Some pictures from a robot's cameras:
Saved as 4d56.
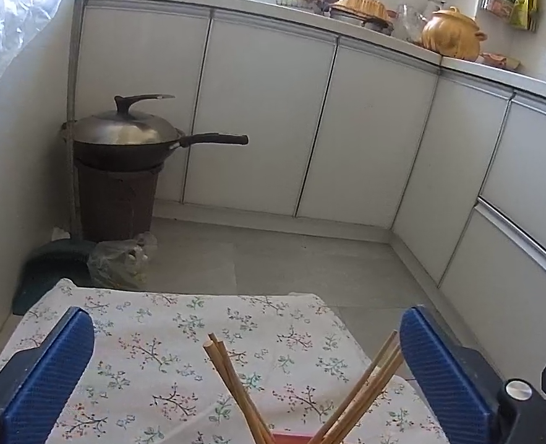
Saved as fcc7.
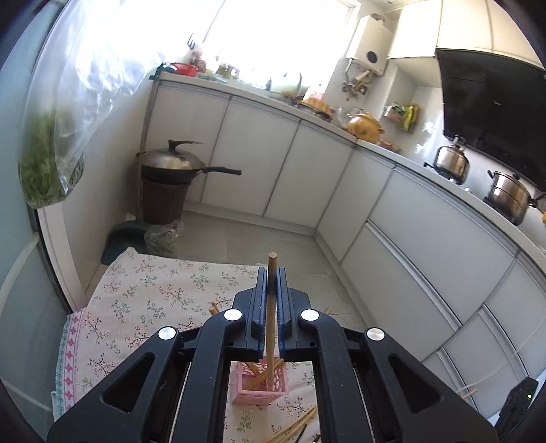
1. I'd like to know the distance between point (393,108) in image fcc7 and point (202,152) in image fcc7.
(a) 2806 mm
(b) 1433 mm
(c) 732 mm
b
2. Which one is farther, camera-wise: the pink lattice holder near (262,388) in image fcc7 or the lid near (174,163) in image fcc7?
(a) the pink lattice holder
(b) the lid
b
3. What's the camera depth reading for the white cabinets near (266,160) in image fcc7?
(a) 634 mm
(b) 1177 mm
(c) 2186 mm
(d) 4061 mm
b
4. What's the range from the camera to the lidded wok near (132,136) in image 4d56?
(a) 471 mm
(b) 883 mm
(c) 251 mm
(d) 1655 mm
b
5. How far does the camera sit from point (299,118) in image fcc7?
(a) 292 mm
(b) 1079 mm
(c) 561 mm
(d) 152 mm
b
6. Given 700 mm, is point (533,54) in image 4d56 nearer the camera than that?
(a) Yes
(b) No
b
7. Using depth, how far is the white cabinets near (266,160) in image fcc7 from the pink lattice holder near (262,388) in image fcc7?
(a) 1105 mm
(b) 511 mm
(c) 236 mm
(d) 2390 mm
a
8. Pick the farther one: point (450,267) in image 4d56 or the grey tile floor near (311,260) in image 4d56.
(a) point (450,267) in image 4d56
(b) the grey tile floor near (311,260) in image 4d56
b
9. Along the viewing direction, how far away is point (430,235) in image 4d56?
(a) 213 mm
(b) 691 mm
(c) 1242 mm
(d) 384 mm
c
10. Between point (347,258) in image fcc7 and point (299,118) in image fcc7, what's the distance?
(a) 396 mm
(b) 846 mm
b
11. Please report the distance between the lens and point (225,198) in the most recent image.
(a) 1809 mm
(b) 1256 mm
b
